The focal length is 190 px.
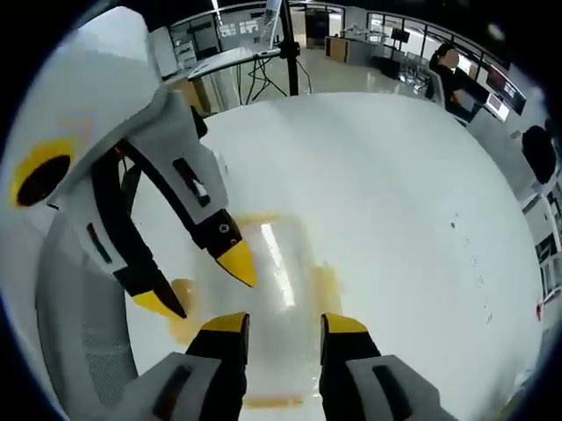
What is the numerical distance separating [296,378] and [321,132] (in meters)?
0.421

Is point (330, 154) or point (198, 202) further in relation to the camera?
point (330, 154)

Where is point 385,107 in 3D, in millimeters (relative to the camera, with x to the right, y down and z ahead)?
(310, -353, 409)

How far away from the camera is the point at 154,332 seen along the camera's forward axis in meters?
0.187

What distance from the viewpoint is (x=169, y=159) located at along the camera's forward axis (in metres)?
0.070

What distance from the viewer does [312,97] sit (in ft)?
1.431

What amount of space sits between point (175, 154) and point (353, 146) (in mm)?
336

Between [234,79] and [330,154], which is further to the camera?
[234,79]

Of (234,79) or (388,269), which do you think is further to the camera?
(234,79)

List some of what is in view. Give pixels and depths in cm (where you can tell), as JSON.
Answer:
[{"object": "white round worktop", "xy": [395, 203], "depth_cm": 25.3}, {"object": "clear plastic container", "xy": [281, 298]}]

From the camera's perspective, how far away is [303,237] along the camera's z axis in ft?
0.790

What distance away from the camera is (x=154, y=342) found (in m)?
0.180

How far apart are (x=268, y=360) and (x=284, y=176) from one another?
265 millimetres

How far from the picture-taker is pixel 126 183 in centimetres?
52.8

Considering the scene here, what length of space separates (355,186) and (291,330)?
22.6 centimetres

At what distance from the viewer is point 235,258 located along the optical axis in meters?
0.108

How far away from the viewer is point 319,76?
2.292 meters

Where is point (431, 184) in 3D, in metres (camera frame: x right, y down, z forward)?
(0.288, -0.078, 0.266)
